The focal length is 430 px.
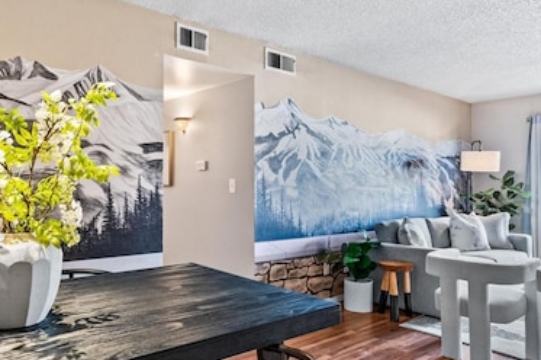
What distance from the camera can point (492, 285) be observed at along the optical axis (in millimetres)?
3401

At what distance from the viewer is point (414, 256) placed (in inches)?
174

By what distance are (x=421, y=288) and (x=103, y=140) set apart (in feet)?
10.7

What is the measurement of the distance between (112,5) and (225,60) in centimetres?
106

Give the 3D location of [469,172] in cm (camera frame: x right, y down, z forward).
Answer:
(282, -11, 673)

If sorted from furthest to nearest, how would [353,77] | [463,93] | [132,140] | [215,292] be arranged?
1. [463,93]
2. [353,77]
3. [132,140]
4. [215,292]

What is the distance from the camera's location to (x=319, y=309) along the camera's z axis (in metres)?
1.54

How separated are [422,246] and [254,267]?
1891 mm

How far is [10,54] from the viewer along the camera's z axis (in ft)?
8.08

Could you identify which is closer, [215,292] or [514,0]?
[215,292]

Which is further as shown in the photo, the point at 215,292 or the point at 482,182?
the point at 482,182

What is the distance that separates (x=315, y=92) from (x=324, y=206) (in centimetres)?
116

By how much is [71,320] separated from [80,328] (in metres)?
0.10

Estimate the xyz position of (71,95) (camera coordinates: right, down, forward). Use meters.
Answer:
(-1.31, -0.56, 2.71)

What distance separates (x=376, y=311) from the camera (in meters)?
4.49

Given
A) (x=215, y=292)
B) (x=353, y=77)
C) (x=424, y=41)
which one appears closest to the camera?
(x=215, y=292)

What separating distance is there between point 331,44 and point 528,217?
13.6 feet

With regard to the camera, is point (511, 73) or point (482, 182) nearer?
point (511, 73)

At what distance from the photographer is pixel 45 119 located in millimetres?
1245

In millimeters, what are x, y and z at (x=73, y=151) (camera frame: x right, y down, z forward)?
(-618, -88, 1290)

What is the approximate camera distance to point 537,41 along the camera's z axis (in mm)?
4123

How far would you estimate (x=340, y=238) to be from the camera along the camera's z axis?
4.69 meters

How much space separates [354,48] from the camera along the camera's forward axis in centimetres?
423
